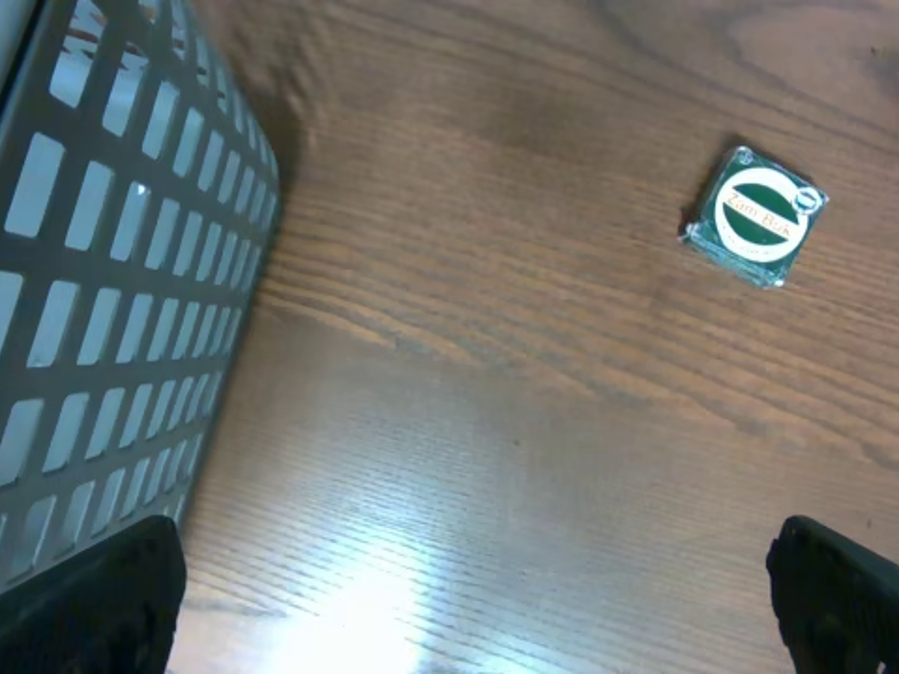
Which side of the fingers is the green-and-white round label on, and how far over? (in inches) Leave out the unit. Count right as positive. 6.8
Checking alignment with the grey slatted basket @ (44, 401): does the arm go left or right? left
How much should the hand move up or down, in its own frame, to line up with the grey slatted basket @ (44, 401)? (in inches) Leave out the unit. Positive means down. 1.1
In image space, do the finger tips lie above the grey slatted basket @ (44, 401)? no
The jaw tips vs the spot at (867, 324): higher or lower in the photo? lower
